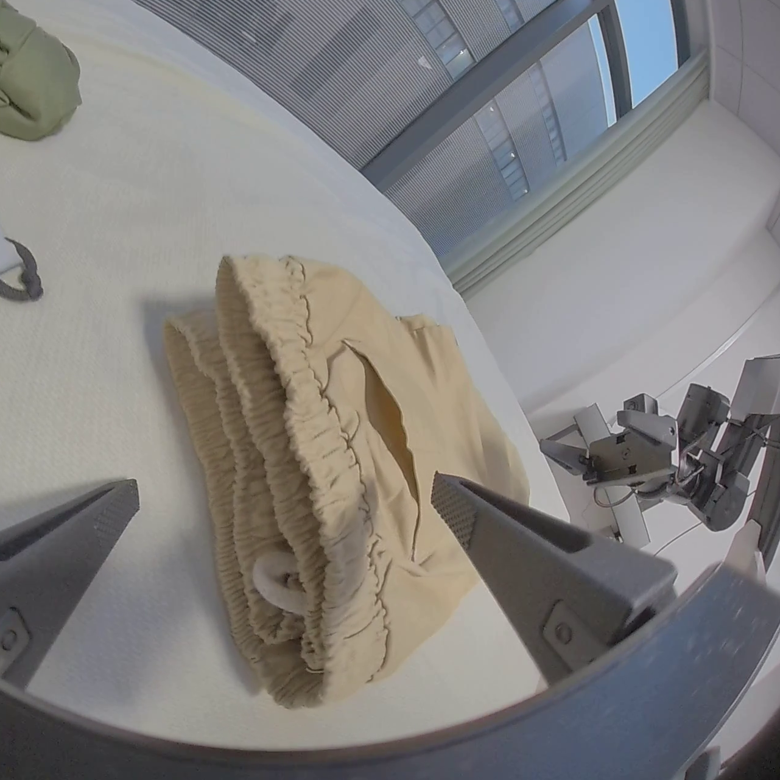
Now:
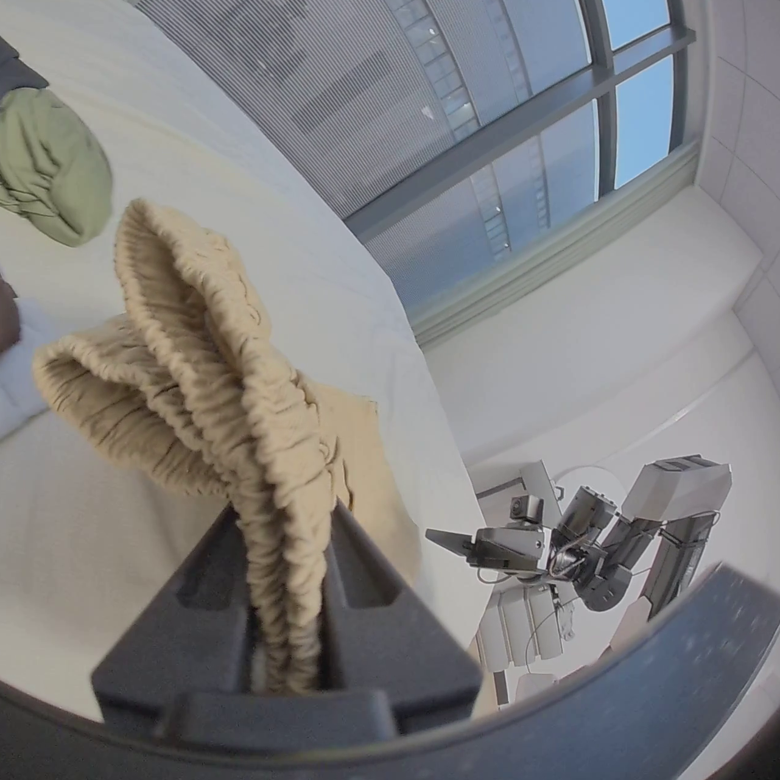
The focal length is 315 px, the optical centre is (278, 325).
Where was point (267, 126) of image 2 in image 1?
[258, 91]
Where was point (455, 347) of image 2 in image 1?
[488, 298]
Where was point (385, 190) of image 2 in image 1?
[392, 141]
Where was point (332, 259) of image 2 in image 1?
[352, 203]
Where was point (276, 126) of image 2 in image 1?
[267, 90]
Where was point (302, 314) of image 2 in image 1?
[332, 242]
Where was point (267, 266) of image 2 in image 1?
[282, 192]
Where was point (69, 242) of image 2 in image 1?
[26, 135]
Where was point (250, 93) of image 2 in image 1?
[235, 59]
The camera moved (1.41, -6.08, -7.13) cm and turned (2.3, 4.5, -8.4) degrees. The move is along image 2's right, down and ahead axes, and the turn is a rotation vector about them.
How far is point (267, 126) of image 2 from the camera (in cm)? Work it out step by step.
In image 1: (258, 91)
Lens distortion: too large to triangulate
Depth by eye ≈ 111.3 cm
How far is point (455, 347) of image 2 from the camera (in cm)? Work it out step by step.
In image 1: (488, 298)
Lens distortion: too large to triangulate
Depth by eye ≈ 196.5 cm
